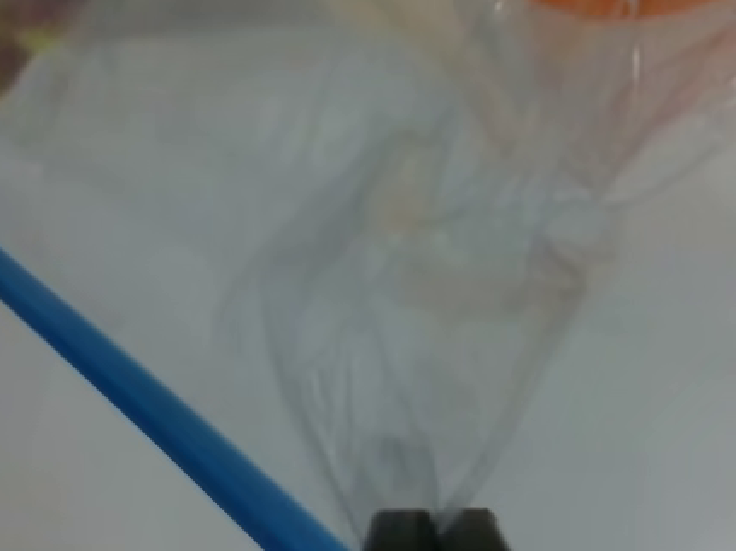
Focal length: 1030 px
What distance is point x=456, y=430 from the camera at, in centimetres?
25.7 centimetres
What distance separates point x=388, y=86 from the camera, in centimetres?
27.2 centimetres
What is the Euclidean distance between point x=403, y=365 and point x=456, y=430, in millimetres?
23 millimetres
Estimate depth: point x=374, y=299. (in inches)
10.6 inches
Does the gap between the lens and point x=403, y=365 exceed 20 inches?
No
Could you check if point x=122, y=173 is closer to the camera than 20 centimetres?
No
